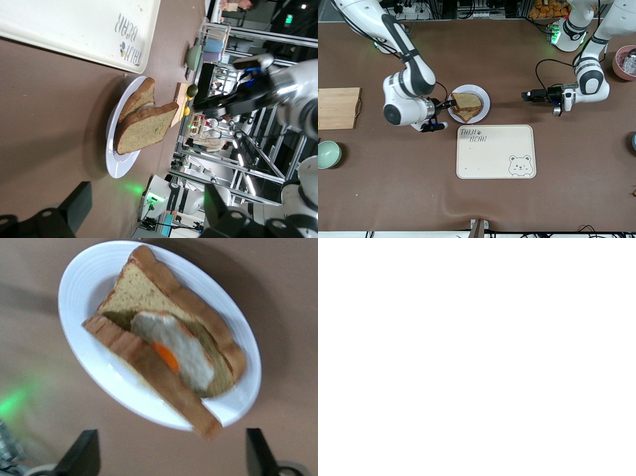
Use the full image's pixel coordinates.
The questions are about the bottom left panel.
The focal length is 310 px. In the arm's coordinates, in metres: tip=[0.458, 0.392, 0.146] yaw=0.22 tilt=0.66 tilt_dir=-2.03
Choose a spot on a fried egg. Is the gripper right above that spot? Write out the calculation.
Fried egg: at (171, 345)
Where the gripper would land: (238, 328)
Gap right in the picture ≈ -0.049 m
Gap up in the picture ≈ -0.017 m
Picture right, in the arm's axes = (cos(yaw), sin(yaw)) = (cos(0.22), sin(0.22)) = (0.976, 0.218)
Picture up, in the arm's axes = (-sin(yaw), cos(yaw)) = (-0.218, 0.976)
Move = gap right · picture right + gap up · picture up = -0.049 · (0.976, 0.218) + (-0.017) · (-0.218, 0.976) = (-0.044, -0.027) m
Target = tip + move = (0.458, 0.392) + (-0.044, -0.027) = (0.414, 0.365) m
Distance to move = √((-0.044)² + (-0.027)²) = 0.052 m
Lined up (within 0.02 m)? 0.052 ≥ 0.02, so no
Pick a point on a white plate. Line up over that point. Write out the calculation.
White plate: at (88, 289)
Where the gripper would land: (238, 328)
Gap right in the picture ≈ -0.153 m
Gap up in the picture ≈ 0.002 m
Picture right, in the arm's axes = (cos(yaw), sin(yaw)) = (cos(0.22), sin(0.22)) = (0.976, 0.218)
Picture up, in the arm's axes = (-sin(yaw), cos(yaw)) = (-0.218, 0.976)
Move = gap right · picture right + gap up · picture up = -0.153 · (0.976, 0.218) + 0.002 · (-0.218, 0.976) = (-0.150, -0.031) m
Target = tip + move = (0.458, 0.392) + (-0.150, -0.031) = (0.308, 0.361) m
Distance to move = √((-0.150)² + (-0.031)²) = 0.153 m
Lined up before moving (within 0.02 m)? 0.153 ≥ 0.02, so no
